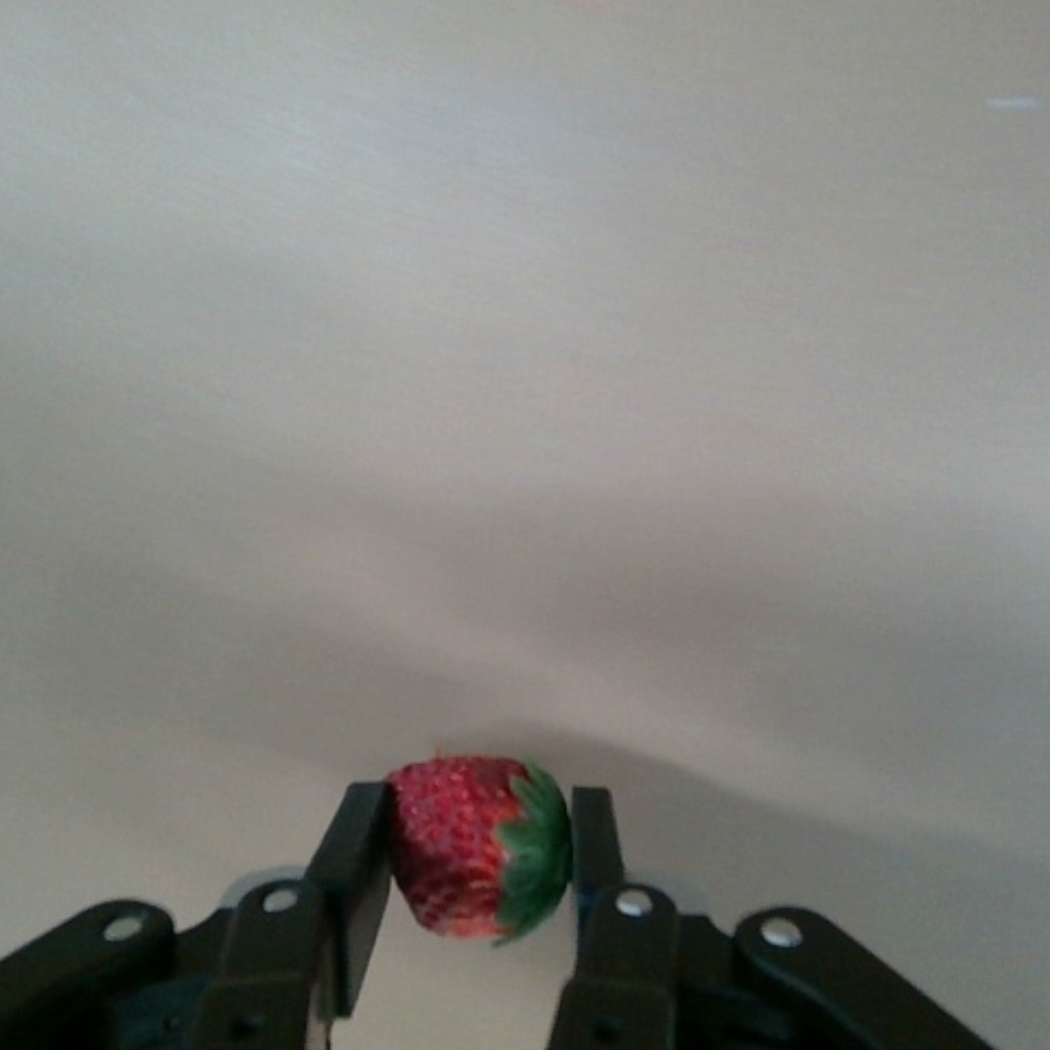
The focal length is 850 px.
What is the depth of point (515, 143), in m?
0.17
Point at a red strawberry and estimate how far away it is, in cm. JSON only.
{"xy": [482, 836], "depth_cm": 14.1}
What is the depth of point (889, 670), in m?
0.18
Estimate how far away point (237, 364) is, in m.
0.19
